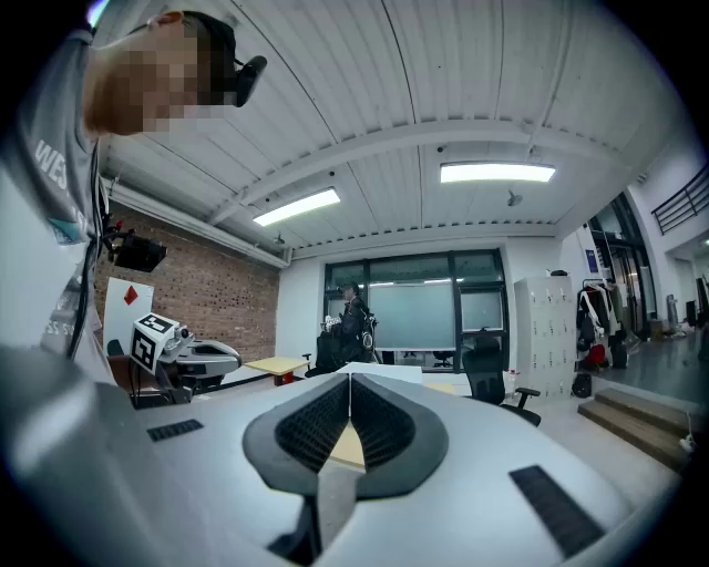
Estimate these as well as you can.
Question: Check whether the spot at [430, 310] lies at a greater depth than the spot at [485, 378].
Answer: yes

Question: How far into the scene is the spot at [235, 153], counting from the camera?
Answer: 4.4 feet

Question: Check the photo: how much farther is the spot at [394, 308] than the spot at [318, 218]?
Answer: 1.8 feet

Question: What's the camera depth reading for the spot at [234, 281]?
Answer: 9.2 feet

Question: Estimate the camera's range to the spot at [255, 336].
Answer: 10.3 feet

Question: Give the 3D distance separating the spot at [235, 153] and the spot at [234, 281].
Answer: 7.4 feet

